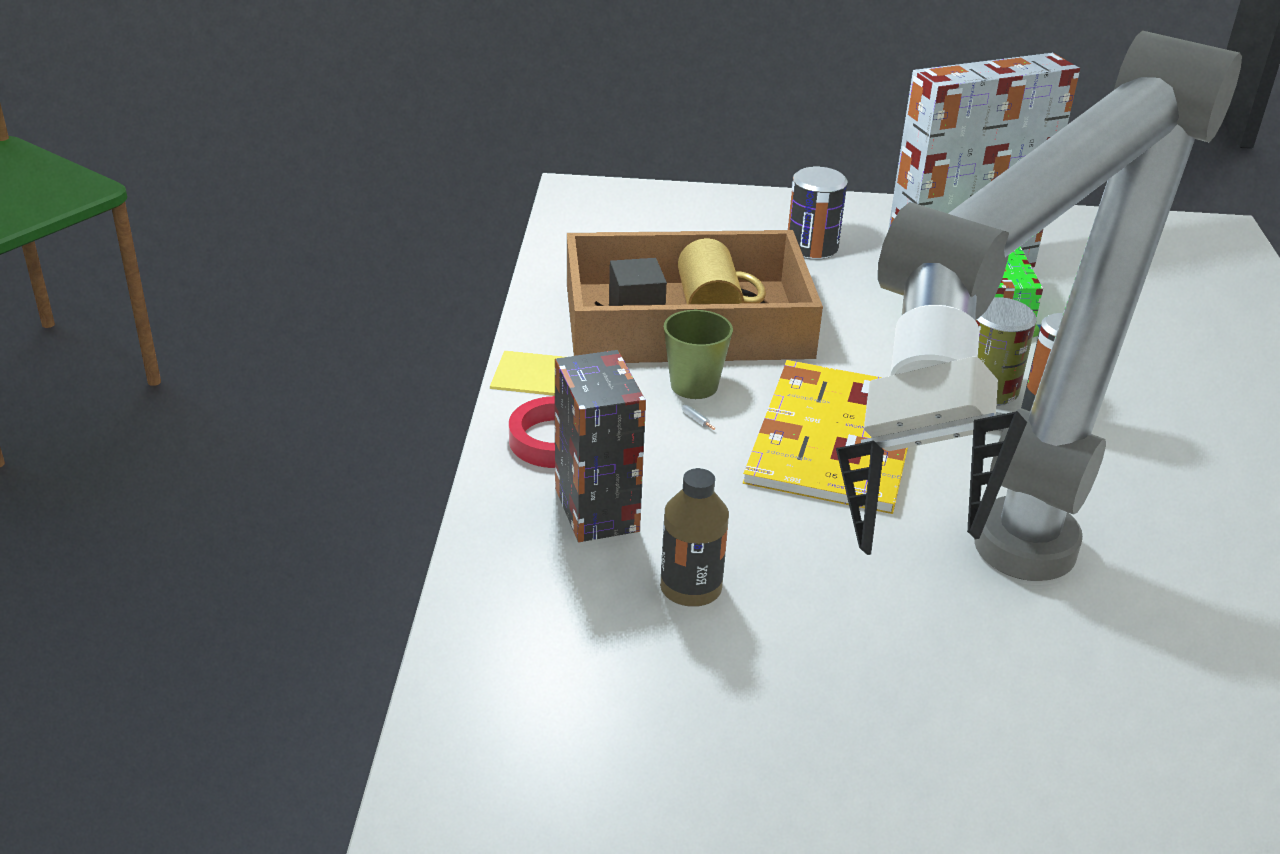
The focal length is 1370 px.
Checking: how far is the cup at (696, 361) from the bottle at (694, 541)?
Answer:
0.35 metres.
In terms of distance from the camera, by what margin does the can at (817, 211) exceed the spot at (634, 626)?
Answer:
0.56 metres.
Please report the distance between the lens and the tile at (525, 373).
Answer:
1.65 metres.
